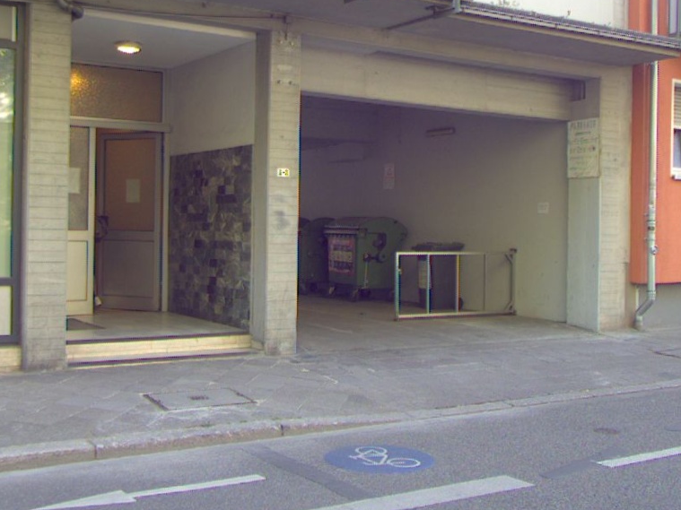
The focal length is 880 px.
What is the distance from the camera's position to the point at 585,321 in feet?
41.1

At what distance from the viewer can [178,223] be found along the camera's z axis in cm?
1096

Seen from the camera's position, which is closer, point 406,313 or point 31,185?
point 31,185

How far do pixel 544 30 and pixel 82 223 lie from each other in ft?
19.8

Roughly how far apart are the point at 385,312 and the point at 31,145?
243 inches

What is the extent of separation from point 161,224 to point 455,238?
5.43 meters

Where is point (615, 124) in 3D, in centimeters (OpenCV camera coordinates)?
(380, -176, 1261)

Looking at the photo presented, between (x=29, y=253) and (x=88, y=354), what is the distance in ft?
3.70

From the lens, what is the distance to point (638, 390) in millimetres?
8772

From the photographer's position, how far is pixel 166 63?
1126cm

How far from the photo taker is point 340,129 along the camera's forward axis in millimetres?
16235

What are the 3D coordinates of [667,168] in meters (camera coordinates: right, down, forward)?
(4.81, -1.25, 13.50)

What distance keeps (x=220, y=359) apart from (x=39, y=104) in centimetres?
297

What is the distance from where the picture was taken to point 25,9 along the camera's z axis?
25.6 ft

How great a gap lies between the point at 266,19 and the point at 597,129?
5356 mm

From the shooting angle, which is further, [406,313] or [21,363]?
[406,313]

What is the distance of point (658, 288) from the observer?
1333 cm

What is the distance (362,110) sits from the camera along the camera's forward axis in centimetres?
1651

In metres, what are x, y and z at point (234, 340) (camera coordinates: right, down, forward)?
(-1.17, 0.88, 9.59)

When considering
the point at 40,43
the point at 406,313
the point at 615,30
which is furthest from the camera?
the point at 406,313

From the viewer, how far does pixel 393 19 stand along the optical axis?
10101 millimetres

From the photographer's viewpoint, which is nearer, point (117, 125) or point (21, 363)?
point (21, 363)

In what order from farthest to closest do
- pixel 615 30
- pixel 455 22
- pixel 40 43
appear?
pixel 615 30
pixel 455 22
pixel 40 43
